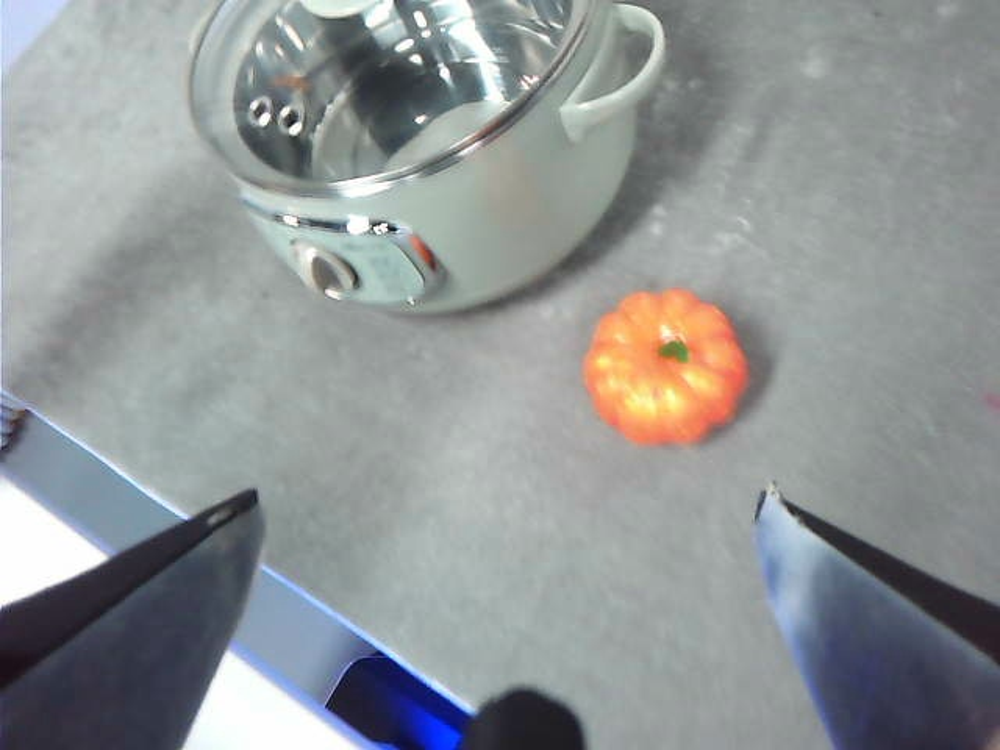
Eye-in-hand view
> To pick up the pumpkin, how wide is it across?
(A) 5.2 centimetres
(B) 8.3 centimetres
(B) 8.3 centimetres
